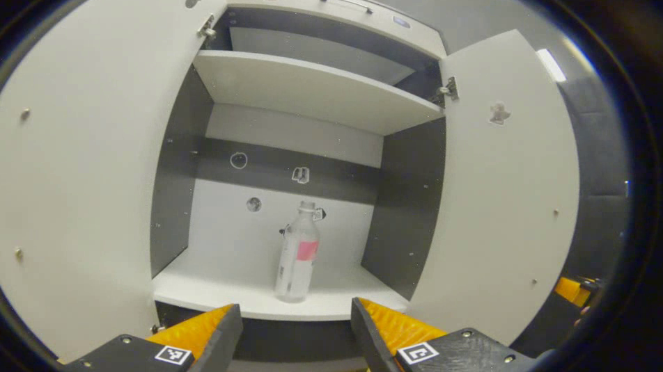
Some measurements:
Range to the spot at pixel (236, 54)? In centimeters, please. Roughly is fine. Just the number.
30
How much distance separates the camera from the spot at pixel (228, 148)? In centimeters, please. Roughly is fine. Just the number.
54
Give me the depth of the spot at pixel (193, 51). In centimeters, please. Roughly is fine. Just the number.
25
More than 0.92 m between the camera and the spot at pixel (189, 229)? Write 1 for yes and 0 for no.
0
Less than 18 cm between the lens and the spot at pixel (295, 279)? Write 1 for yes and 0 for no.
0
